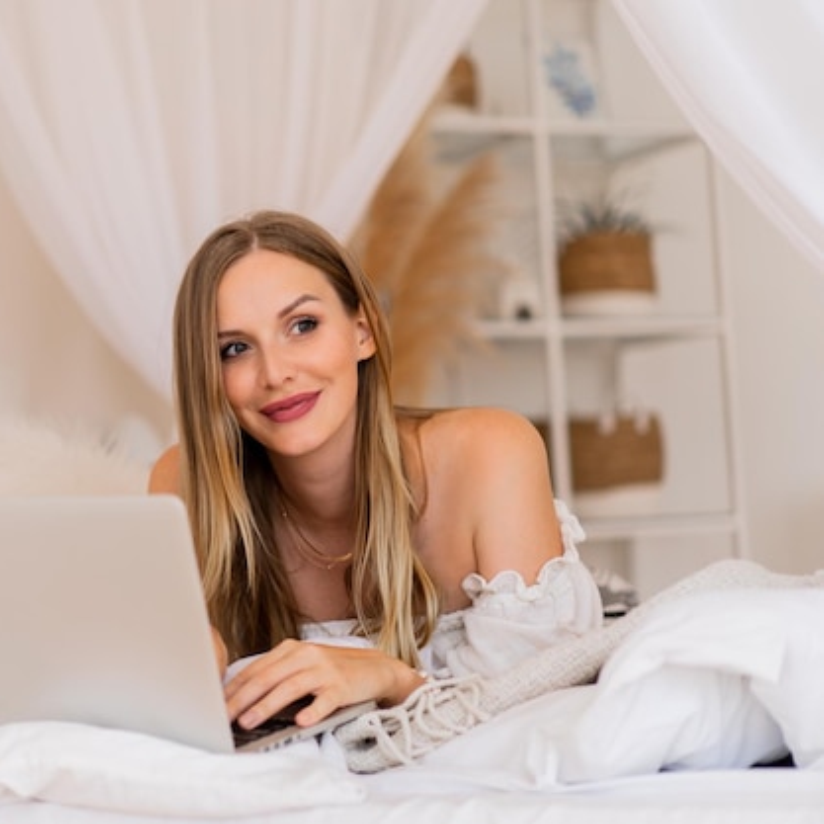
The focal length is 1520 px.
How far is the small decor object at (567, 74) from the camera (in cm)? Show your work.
Endpoints: (563, 40), (578, 117)
Physical size: about 23.4 cm
Size in the image = sqrt((578 - 563)^2 + (117 - 40)^2) = 78 px
Distance from the camera = focal length * physical size / size in the image = 1520 * 23.4 / 78 = 456.0 cm
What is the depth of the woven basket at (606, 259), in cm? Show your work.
Endpoints: (558, 264), (653, 261)
Physical size: about 27.0 cm
Size in the image = sqrt((653 - 558)^2 + (264 - 261)^2) = 95 px
Distance from the camera = focal length * physical size / size in the image = 1520 * 27.0 / 95 = 432.0 cm
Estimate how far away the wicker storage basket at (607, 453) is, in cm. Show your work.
Endpoints: (549, 457), (664, 447)
Physical size: about 32.5 cm
Size in the image = sqrt((664 - 549)^2 + (457 - 447)^2) = 115 px
Distance from the camera = focal length * physical size / size in the image = 1520 * 32.5 / 115 = 429.6 cm
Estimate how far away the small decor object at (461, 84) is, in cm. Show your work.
Endpoints: (464, 52), (464, 107)
Physical size: about 15.8 cm
Size in the image = 107 - 52 = 55 px
Distance from the camera = focal length * physical size / size in the image = 1520 * 15.8 / 55 = 436.7 cm
